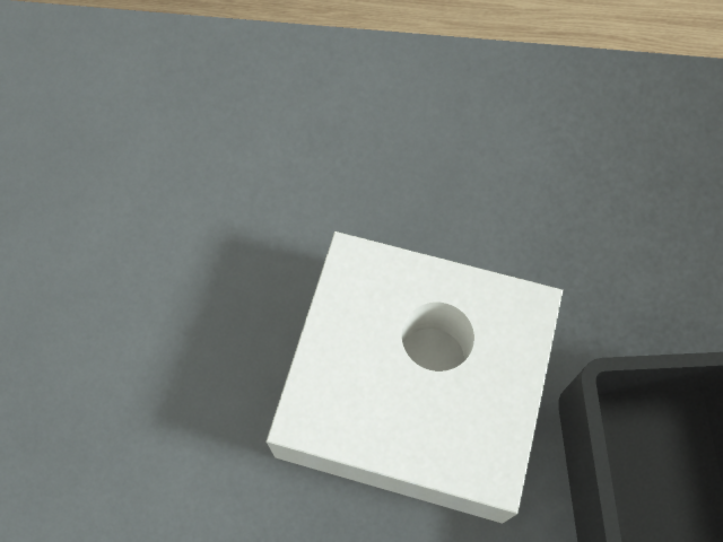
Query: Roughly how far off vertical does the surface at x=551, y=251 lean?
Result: 90°
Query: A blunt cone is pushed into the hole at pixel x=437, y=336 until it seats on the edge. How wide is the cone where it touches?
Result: 2.9 cm
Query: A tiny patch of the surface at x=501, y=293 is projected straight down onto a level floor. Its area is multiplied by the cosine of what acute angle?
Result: 0°
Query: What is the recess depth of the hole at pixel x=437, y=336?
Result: 3.4 cm
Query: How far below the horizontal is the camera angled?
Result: 67°
